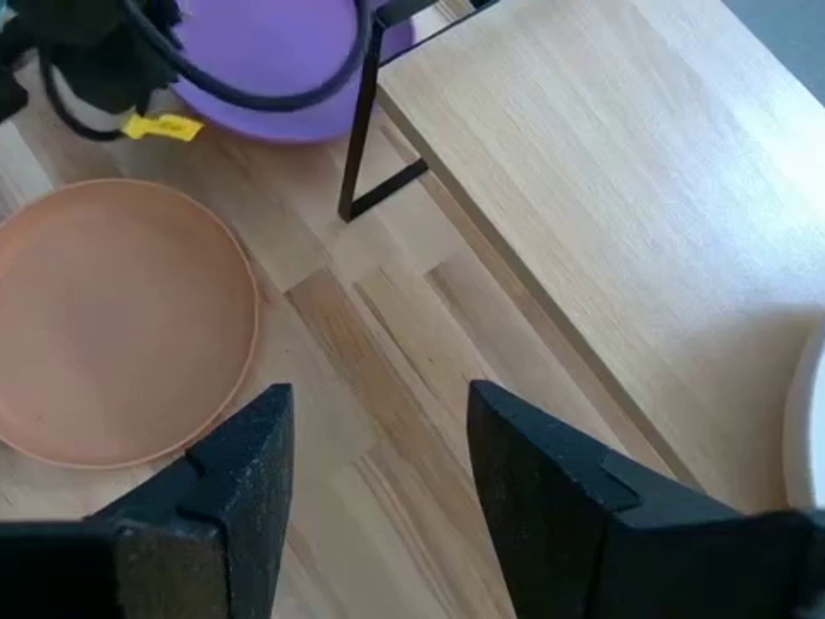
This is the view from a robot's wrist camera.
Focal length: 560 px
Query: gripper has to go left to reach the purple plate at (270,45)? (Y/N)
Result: Y.
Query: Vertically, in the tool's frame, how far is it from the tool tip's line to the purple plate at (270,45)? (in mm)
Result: 96 millimetres up.
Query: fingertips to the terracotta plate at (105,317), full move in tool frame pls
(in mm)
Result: 160 millimetres left, 77 millimetres down, 246 millimetres forward.
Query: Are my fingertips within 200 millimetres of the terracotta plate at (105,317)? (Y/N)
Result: N.
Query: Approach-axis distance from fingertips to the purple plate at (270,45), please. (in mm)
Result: 375 millimetres.
